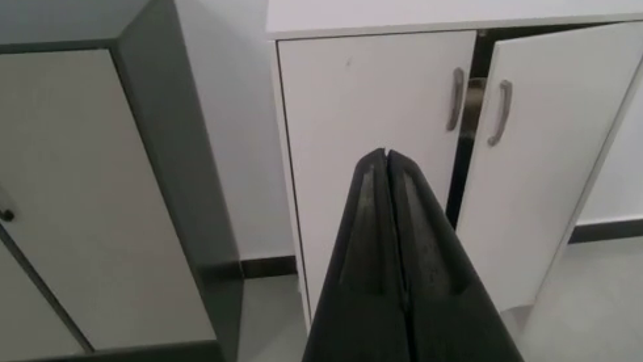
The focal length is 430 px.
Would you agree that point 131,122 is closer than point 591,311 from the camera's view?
Yes

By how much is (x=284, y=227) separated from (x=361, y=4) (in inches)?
24.03

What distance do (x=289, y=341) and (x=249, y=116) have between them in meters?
0.514

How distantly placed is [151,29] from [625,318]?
1139mm

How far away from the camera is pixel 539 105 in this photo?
561mm

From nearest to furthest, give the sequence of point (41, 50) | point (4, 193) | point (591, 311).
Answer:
point (41, 50) → point (4, 193) → point (591, 311)

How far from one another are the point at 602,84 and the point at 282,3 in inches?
16.91

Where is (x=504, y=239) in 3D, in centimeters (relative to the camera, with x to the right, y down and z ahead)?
(31.2, 10.0, 72.6)

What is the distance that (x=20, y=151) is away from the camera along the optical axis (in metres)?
0.557

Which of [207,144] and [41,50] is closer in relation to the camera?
[41,50]

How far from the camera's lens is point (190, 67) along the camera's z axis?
2.536ft

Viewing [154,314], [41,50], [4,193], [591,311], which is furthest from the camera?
[591,311]

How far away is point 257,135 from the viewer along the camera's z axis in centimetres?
87.1

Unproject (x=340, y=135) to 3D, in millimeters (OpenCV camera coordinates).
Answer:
(24, -59, 569)

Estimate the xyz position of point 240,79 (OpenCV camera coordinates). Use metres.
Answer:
(-0.146, -0.183, 0.794)

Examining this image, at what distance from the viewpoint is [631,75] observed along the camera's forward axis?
540 mm

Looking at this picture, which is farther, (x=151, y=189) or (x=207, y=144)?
(x=207, y=144)

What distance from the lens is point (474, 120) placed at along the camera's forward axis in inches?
22.42

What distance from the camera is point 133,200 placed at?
0.612 meters

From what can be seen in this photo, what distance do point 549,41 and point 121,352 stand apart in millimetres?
895

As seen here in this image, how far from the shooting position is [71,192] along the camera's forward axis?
1.968ft

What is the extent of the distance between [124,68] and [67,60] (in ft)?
0.181

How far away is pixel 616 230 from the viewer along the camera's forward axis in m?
1.140
